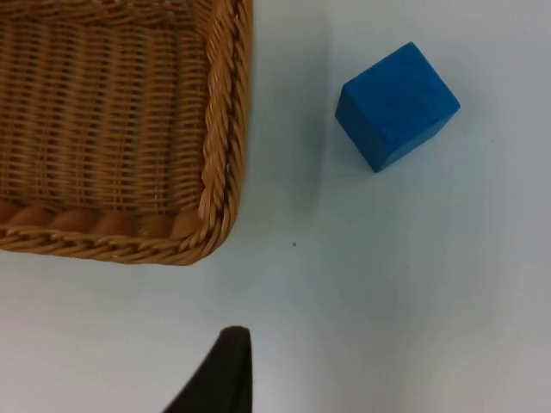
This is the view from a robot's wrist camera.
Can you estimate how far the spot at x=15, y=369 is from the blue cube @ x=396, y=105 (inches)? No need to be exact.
About 11 inches.
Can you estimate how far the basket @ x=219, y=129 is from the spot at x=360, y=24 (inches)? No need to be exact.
About 6 inches.
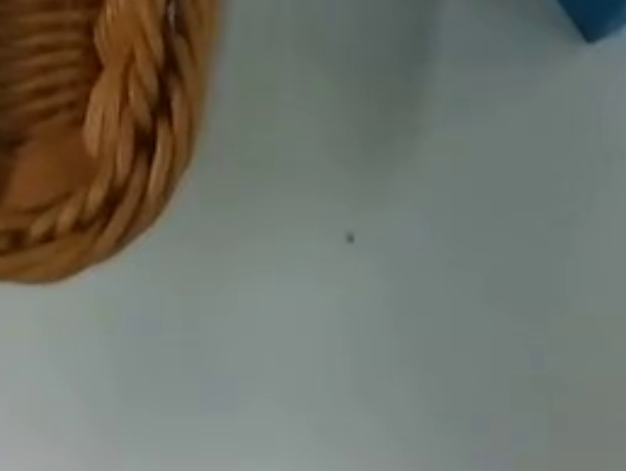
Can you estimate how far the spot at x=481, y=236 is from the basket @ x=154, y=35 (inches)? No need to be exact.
About 4 inches.
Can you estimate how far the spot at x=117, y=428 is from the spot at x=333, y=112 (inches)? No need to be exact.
About 3 inches.
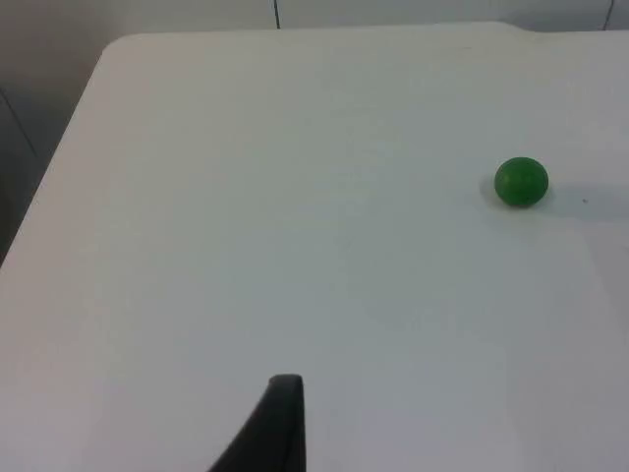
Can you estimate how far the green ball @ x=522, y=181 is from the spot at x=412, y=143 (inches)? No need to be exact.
About 5 inches.
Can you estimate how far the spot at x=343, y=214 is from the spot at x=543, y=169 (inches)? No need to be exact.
About 7 inches.
